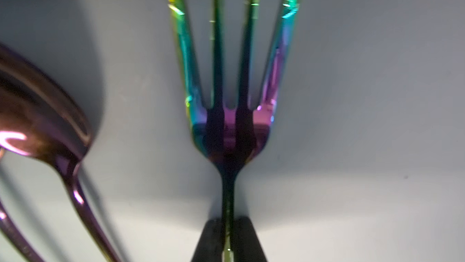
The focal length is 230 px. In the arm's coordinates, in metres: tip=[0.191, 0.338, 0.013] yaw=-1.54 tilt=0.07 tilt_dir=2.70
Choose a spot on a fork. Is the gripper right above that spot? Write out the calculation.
Fork: pixel (230, 133)
Spot straight below the gripper: (233, 243)
Error right in the picture ≈ -0.002 m
Error up in the picture ≈ 0.052 m
Picture right, in the arm's axes = (cos(yaw), sin(yaw)) = (cos(-1.54), sin(-1.54)) = (0.031, -1.000)
Picture up, in the arm's axes = (-sin(yaw), cos(yaw)) = (1.000, 0.031)
Move = error right × picture right + error up × picture up = -0.002 × (0.031, -1.000) + 0.052 × (1.000, 0.031) = (0.052, 0.004) m
Target = tip + move = (0.191, 0.338) + (0.052, 0.004) = (0.243, 0.342) m
Distance to move = √(0.052² + 0.004²) = 0.052 m
Lined up (within 0.02 m)? 0.052 ≥ 0.02, so no
